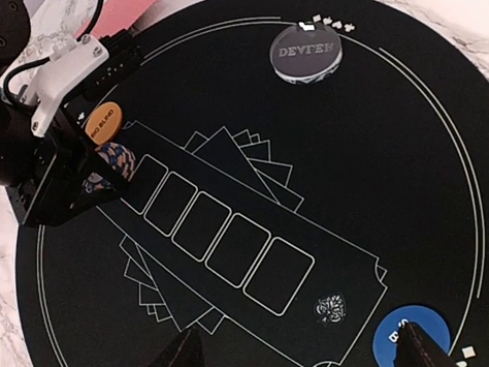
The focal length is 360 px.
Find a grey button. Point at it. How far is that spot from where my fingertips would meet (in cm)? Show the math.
Where the fingertips would meet: at (300, 346), depth ≈ 9.4 cm
Grey button: at (305, 54), depth ≈ 28.1 cm
Ahead = object depth - fingertip depth = 28.1 - 9.4 = 18.7 cm
Right of the fingertips ≈ 0.6 cm
Down from the fingertips ≈ -14.3 cm
Total distance = √(ahead² + right² + down²) = √(18.7² + 0.6² + (-14.3)²) = 23.5 cm
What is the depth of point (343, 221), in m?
0.23
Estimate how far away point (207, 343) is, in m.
0.22
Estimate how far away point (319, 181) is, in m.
0.25
